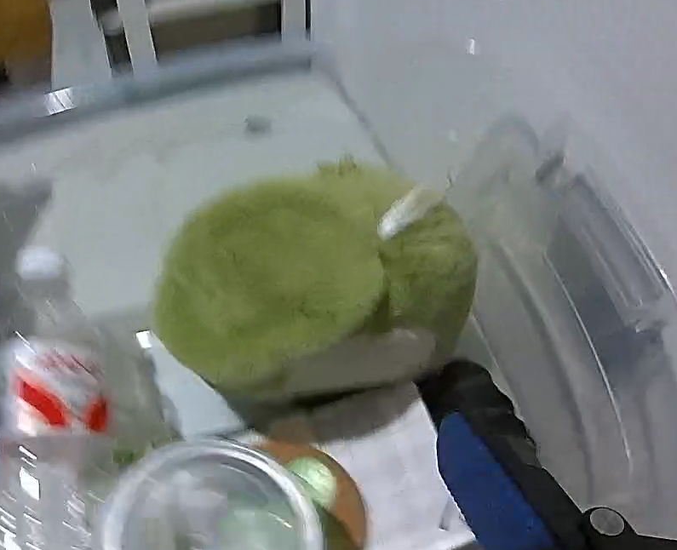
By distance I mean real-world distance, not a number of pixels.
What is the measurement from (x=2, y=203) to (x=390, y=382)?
41.5cm

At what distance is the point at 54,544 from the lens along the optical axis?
236 mm

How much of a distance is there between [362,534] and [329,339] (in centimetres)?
12.1

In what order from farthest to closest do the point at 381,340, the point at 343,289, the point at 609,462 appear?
the point at 609,462 > the point at 381,340 > the point at 343,289

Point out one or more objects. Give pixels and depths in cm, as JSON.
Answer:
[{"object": "green plush", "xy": [300, 278], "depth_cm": 21.1}, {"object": "bin", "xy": [632, 287], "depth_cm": 23.2}]

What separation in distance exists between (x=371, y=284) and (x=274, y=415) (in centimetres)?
12.4

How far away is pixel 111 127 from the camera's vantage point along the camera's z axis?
51.1cm

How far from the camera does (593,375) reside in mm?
281

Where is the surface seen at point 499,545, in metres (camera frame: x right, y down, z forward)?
(0.032, 0.048, 0.084)

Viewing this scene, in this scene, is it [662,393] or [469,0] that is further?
[469,0]

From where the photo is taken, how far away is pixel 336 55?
52.7cm

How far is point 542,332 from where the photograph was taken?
0.326m

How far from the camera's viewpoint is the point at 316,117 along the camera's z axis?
0.528 meters

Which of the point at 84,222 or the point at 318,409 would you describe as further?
the point at 84,222

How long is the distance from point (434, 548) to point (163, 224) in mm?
338

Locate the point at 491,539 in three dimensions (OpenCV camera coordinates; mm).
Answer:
(31, 49, 87)

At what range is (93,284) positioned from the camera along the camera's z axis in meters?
0.401

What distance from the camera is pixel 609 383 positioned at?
26.8 centimetres
